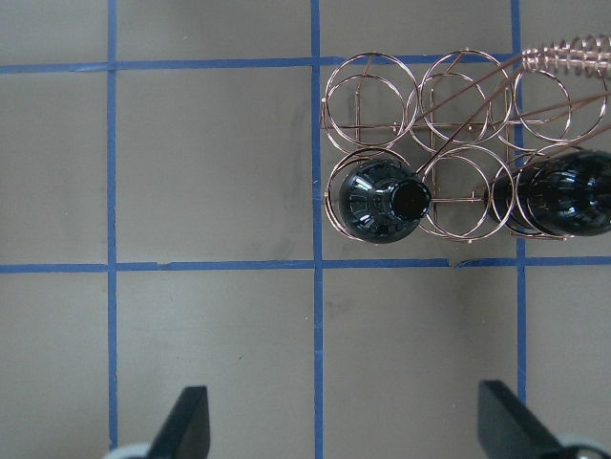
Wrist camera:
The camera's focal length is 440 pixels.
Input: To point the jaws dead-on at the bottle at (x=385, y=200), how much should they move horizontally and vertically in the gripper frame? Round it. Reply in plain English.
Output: Aligning the claw with the bottle at (x=385, y=200) in the gripper frame takes 4 centimeters to the right and 7 centimeters up.
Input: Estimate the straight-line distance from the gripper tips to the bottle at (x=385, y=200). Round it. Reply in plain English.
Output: The distance separating the bottle at (x=385, y=200) from the fingertips is 14 centimeters.
